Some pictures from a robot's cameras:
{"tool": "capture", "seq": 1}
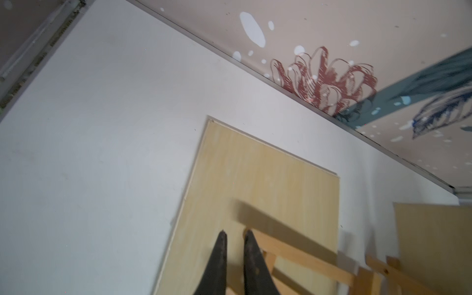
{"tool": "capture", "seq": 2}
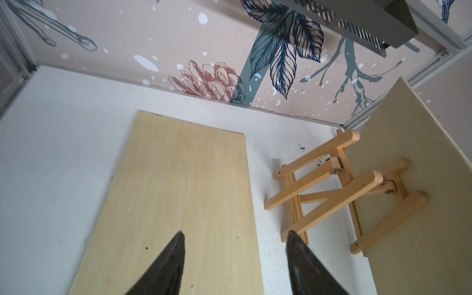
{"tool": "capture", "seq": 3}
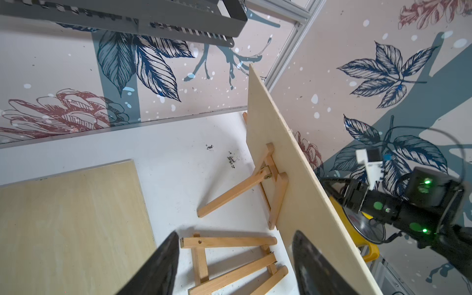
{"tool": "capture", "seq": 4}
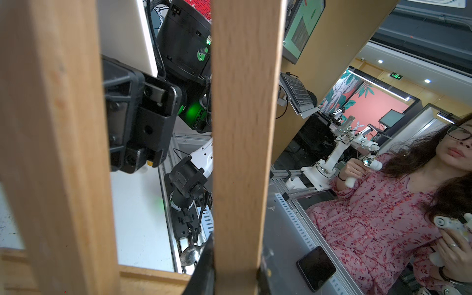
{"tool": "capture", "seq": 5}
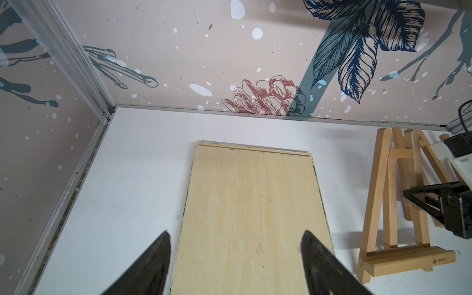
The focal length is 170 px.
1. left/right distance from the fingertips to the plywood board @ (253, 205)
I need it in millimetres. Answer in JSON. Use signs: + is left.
{"left_mm": -39}
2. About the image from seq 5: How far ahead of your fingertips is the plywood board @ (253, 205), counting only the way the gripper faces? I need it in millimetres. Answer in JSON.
{"estimate_mm": 194}
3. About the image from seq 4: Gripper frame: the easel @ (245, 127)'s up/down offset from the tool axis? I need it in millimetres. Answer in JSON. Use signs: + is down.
{"down_mm": -67}
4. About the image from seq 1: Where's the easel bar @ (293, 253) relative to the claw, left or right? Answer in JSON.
{"estimate": "right"}
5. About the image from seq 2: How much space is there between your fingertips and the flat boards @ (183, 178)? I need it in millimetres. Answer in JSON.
{"estimate_mm": 307}
